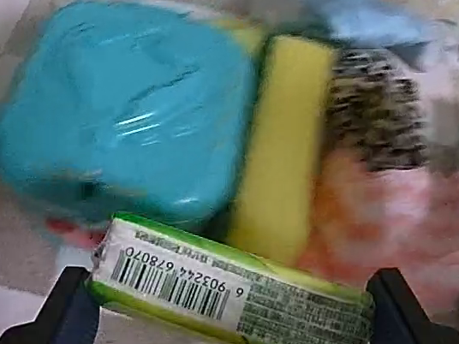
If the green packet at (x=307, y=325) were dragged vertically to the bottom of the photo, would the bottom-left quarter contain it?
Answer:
no
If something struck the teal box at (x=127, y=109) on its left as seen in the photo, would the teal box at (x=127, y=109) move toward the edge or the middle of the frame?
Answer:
the middle
